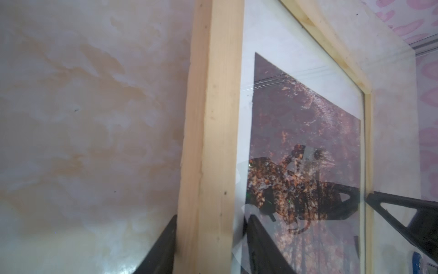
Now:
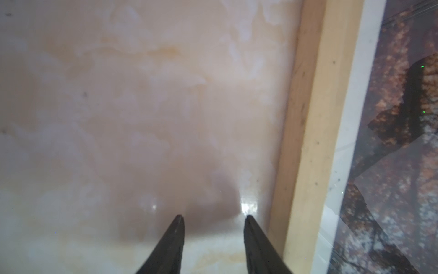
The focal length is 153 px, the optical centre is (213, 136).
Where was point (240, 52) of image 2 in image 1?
[112, 263]
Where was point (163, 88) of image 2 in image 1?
out of view
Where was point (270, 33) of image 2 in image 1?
[139, 239]
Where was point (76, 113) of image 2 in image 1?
out of view
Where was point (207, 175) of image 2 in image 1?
out of view
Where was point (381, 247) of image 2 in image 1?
out of view
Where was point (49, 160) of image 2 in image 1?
out of view
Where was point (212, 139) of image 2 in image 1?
out of view
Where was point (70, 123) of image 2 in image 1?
out of view
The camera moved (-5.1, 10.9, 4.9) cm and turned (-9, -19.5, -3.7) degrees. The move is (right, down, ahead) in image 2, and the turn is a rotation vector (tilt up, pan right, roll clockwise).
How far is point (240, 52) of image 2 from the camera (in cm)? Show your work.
In image 1: (112, 263)
Lens distortion: small, but non-square pixels can throw off triangulation
Depth by eye ≈ 9.2 cm
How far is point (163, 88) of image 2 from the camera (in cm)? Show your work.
In image 1: out of view, so can't triangulate
Depth by eye ≈ 9.1 cm
